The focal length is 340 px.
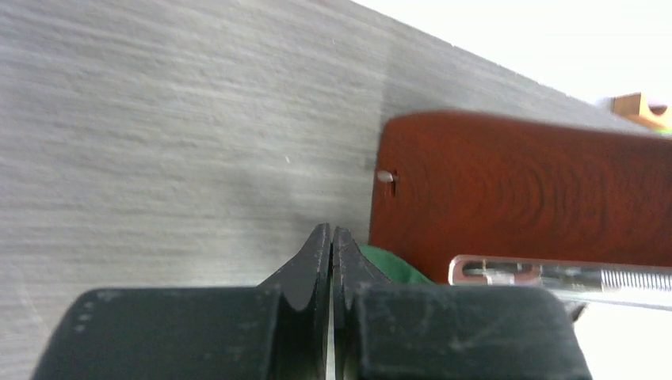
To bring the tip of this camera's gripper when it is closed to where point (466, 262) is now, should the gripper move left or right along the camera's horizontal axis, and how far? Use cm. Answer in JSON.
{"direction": "right", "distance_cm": 6.8}

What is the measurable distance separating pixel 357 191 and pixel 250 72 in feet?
0.310

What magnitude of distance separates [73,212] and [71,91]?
0.178ft

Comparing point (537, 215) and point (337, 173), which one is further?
point (337, 173)

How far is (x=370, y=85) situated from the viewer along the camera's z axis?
0.220 metres

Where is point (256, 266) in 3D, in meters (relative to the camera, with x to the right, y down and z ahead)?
(-0.045, 0.042, 0.191)

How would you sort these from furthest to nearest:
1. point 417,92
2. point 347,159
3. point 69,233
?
point 417,92
point 347,159
point 69,233

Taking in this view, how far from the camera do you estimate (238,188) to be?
7.29 inches

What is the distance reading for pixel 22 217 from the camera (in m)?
0.145

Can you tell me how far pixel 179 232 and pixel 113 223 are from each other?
29 millimetres

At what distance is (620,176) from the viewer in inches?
5.30

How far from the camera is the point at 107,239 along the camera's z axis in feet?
0.521

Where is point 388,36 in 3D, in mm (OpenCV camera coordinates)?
(35, -102, 225)

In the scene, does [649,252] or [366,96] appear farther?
[366,96]

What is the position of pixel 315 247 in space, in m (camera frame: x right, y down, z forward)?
(-0.007, 0.019, 0.114)

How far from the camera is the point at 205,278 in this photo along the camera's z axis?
0.587 feet

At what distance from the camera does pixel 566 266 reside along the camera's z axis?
0.465 feet

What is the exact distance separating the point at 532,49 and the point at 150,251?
32.7cm

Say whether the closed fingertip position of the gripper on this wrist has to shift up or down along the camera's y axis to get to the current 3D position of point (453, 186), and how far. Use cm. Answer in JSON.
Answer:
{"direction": "up", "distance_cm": 2.1}

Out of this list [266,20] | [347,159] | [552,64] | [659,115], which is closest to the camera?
[266,20]

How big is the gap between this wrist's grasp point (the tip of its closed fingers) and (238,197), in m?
0.063

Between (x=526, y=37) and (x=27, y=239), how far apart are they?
1.170ft

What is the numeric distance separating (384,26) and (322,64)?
0.179 ft

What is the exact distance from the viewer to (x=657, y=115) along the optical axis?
394 mm

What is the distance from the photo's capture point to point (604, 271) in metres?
0.135

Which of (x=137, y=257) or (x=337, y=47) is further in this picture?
(x=337, y=47)

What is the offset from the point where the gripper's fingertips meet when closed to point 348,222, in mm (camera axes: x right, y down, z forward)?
(11, 2, 67)
